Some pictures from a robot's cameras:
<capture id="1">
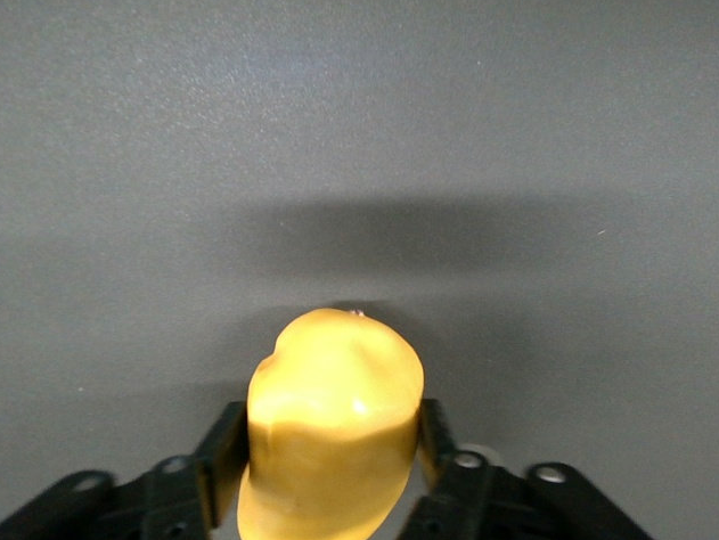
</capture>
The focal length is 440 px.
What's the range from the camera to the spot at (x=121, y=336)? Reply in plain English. The spot at (x=121, y=336) appears at a camera distance of 0.167 m.
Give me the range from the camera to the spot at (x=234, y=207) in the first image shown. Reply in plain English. Looking through the camera, the spot at (x=234, y=207) in the first image shown is about 0.160 m away.
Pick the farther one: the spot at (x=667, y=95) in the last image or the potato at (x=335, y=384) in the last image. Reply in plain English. From the camera's viewpoint, the farther of the spot at (x=667, y=95) in the last image and the potato at (x=335, y=384) in the last image is the spot at (x=667, y=95) in the last image.
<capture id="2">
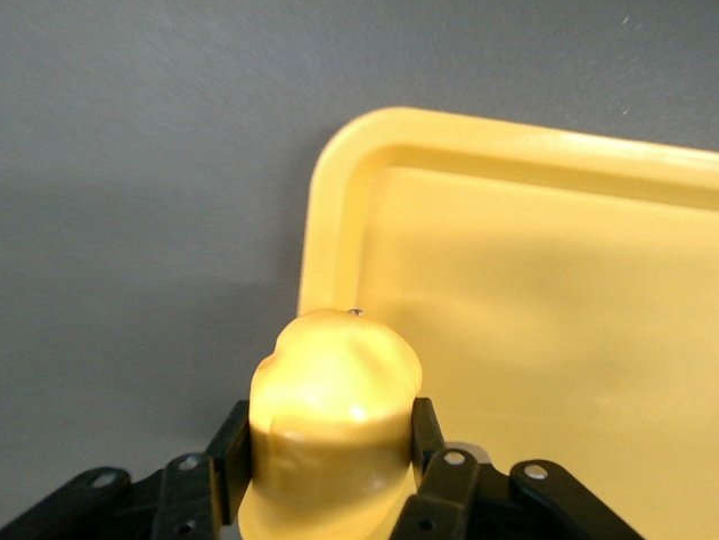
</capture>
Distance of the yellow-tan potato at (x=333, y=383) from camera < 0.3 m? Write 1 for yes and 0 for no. 1
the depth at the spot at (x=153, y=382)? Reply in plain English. Along the camera's viewing axis, the spot at (x=153, y=382) is 0.241 m out.
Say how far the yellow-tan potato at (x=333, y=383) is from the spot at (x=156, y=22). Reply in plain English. The actual distance between the yellow-tan potato at (x=333, y=383) and the spot at (x=156, y=22) is close to 0.181 m.
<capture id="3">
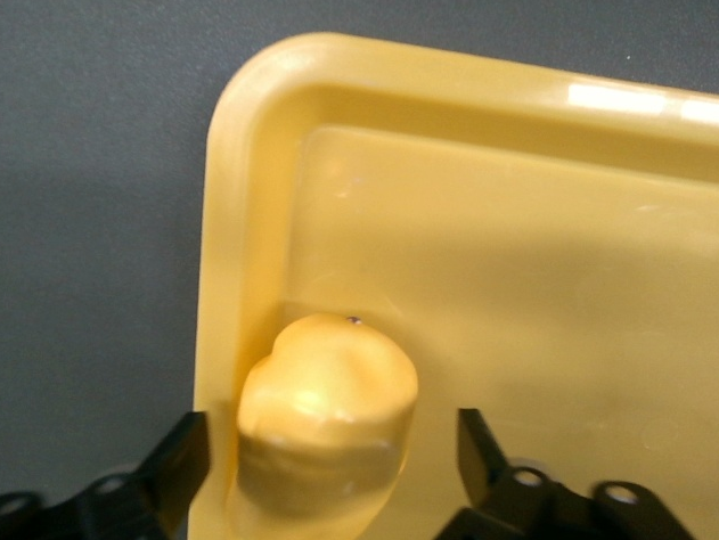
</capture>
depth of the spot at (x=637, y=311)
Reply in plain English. From the lens, the spot at (x=637, y=311) is about 0.177 m away.
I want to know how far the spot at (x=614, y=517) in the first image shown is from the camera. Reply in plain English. From where the picture was taken, the spot at (x=614, y=517) in the first image shown is about 0.090 m away.
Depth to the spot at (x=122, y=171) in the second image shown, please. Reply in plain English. Seen from the camera, the spot at (x=122, y=171) in the second image shown lies at a depth of 0.215 m.
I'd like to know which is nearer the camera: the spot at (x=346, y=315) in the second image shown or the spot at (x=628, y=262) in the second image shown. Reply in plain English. Of the two, the spot at (x=346, y=315) in the second image shown and the spot at (x=628, y=262) in the second image shown, the one nearest the camera is the spot at (x=346, y=315) in the second image shown.
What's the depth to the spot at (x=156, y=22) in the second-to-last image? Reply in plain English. Looking through the camera, the spot at (x=156, y=22) in the second-to-last image is about 0.199 m away.
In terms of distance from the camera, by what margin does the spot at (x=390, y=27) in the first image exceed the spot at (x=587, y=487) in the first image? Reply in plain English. How much farther the spot at (x=390, y=27) in the first image is than the spot at (x=587, y=487) in the first image from the camera: 0.050 m.
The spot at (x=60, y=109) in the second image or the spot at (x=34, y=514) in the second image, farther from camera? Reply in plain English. As for the spot at (x=60, y=109) in the second image and the spot at (x=34, y=514) in the second image, the farther away is the spot at (x=60, y=109) in the second image.
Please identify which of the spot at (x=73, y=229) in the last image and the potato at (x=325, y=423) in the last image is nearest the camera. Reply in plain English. Looking at the spot at (x=73, y=229) in the last image and the potato at (x=325, y=423) in the last image, the camera sits closer to the potato at (x=325, y=423) in the last image.
